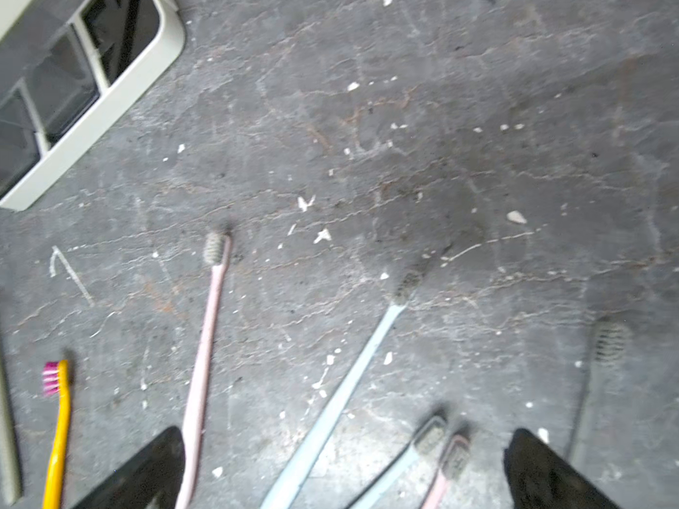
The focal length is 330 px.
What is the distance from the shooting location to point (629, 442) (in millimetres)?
149

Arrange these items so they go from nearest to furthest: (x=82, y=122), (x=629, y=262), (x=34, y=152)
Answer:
(x=629, y=262), (x=82, y=122), (x=34, y=152)

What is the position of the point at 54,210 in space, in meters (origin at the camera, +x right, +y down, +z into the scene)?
(-0.248, -0.036, 0.295)

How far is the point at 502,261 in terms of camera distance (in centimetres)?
17.1

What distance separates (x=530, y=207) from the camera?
168 millimetres

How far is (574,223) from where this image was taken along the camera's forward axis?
0.528 ft

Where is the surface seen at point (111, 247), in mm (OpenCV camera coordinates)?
(-183, -5, 269)

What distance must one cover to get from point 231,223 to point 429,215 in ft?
0.44

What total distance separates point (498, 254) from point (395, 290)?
0.06 metres

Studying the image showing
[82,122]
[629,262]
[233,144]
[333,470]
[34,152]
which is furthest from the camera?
[34,152]

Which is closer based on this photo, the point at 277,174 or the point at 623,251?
the point at 623,251

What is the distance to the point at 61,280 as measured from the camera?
0.943ft

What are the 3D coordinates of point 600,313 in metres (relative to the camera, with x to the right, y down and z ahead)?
(0.129, 0.027, 0.155)

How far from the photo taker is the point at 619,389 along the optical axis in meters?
0.15

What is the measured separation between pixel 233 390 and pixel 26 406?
0.22m

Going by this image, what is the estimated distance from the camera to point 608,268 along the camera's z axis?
0.15 metres

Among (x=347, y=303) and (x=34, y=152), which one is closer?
(x=347, y=303)

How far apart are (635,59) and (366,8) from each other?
0.487 ft

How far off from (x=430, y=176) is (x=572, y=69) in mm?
86

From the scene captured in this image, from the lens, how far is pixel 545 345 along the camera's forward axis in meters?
0.16

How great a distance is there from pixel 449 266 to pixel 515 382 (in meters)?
0.07

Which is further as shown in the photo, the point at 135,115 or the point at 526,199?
the point at 135,115

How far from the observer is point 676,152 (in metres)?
0.15
